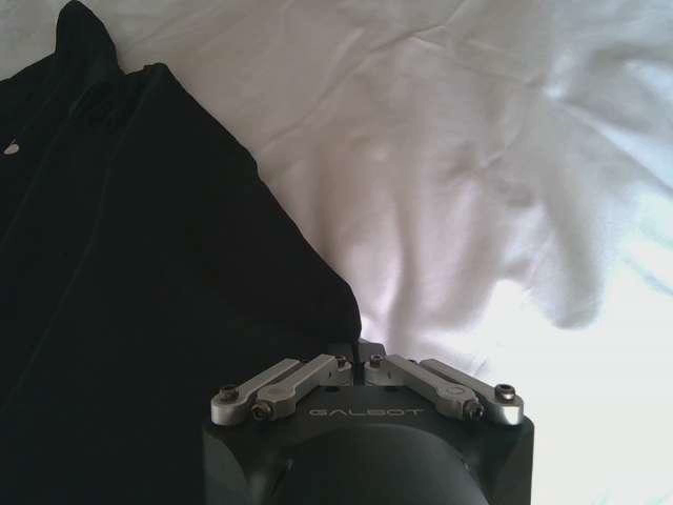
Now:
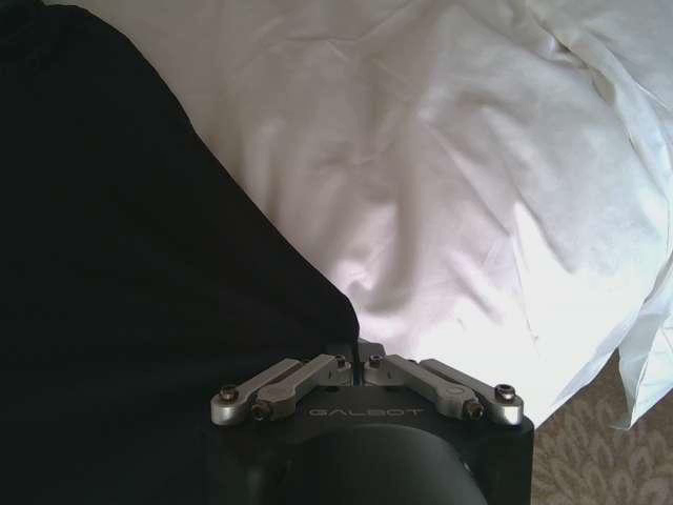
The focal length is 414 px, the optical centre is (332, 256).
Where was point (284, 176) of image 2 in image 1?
[410, 198]
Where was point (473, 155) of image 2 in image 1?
[629, 124]
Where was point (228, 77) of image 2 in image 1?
[321, 104]
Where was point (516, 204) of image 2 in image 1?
out of view
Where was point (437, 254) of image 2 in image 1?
[615, 253]
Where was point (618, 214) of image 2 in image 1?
out of view
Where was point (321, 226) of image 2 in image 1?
[466, 246]
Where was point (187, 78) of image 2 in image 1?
[279, 115]
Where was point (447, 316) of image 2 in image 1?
[647, 325]
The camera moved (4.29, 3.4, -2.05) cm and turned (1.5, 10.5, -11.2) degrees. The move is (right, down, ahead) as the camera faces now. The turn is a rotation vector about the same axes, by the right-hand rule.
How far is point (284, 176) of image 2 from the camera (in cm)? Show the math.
Match in image 1: (410, 198)
Lens distortion: small
With the camera's turn undone = (410, 198) rotated by (-1.5, -10.5, 11.2) degrees = (342, 219)
Disparity in x = 342 − 284 = 58 px
Pixels from centre = 342 − 332 = 10 px
Depth = (focal length × move right − pixels from centre × move ahead) / disparity = (414 × 4.29 − 10 × (-2.05)) / 58 = (1776.06 − (-20.5)) / 58 = 1796.56 / 58 = 31.0 cm
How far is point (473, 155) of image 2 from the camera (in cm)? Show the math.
Match in image 1: (629, 124)
Lens distortion: small
With the camera's turn undone = (629, 124) rotated by (-1.5, -10.5, 11.2) degrees = (541, 196)
Disparity in x = 541 − 473 = 68 px
Pixels from centre = 541 − 332 = 209 px
Depth = (focal length × move right − pixels from centre × move ahead) / disparity = (414 × 4.29 − 209 × (-2.05)) / 68 = (1776.06 − (-428.45)) / 68 = 2204.51 / 68 = 32.4 cm
